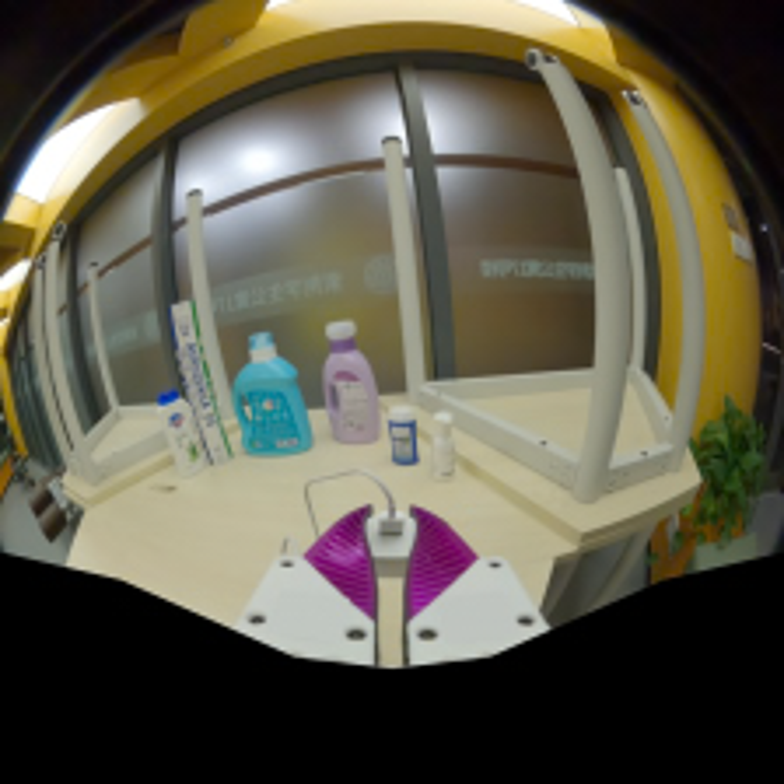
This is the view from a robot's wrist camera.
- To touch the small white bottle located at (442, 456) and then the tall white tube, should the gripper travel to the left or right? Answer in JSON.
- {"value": "left"}
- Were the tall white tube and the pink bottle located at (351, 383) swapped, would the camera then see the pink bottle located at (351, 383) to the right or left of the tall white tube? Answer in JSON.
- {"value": "left"}
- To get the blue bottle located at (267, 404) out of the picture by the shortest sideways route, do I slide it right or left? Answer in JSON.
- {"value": "left"}
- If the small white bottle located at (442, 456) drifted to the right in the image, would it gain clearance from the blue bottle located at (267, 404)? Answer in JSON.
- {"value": "yes"}
